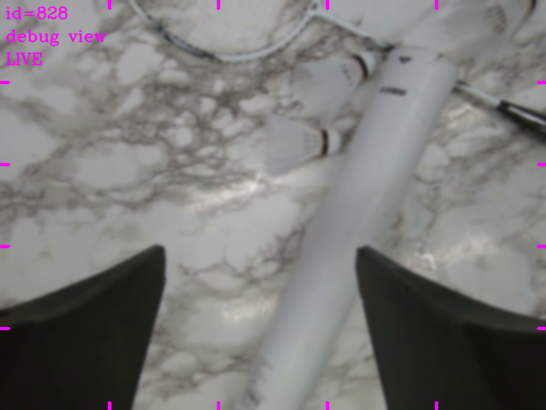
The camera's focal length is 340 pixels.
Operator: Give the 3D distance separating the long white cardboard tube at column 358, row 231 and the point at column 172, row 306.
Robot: 233 millimetres
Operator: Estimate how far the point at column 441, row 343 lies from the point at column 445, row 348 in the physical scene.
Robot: 2 millimetres
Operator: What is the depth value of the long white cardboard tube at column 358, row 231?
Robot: 298 millimetres
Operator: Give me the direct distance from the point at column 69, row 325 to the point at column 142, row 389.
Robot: 387 millimetres
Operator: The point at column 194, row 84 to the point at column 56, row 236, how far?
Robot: 245 millimetres
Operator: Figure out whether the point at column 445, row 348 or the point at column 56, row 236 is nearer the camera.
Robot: The point at column 445, row 348
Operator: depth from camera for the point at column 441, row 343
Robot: 74 millimetres
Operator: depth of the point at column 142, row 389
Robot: 398 millimetres
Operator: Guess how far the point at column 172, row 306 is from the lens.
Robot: 387 millimetres
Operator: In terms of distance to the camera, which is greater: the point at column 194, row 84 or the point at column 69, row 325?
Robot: The point at column 194, row 84
